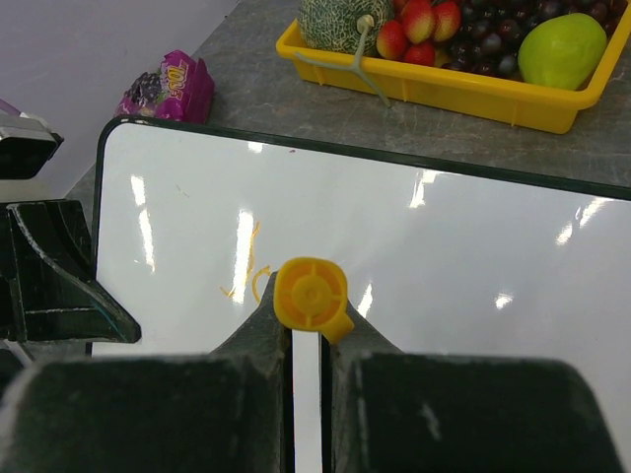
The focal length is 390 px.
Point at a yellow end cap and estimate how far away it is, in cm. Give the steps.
Location: (310, 288)
Endpoints: (275, 282), (345, 307)
Span in the image = √((345 − 275)² + (307 − 282)²) = 74 px
True span ≈ 1.7 cm
Depth = focal length × true span ÷ span in the image = 390 × 1.7 ÷ 74 = 9.0 cm
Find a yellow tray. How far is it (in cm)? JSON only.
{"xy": [537, 107], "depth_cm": 36.6}
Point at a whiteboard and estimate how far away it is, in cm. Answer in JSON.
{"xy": [469, 265], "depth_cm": 19.1}
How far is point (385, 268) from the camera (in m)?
0.21
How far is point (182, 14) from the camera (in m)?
0.71
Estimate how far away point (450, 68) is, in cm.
42.0
